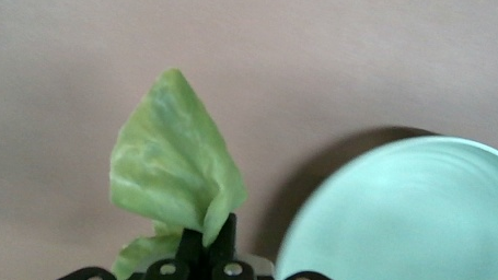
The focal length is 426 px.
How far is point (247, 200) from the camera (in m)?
0.27
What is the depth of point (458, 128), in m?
0.28
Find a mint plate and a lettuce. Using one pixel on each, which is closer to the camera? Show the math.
Mint plate: at (431, 238), depth ≈ 28.3 cm
Lettuce: at (170, 162), depth ≈ 13.3 cm
Compare the depths: 13.3 < 28.3
Closer: lettuce
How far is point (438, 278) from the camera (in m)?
0.29
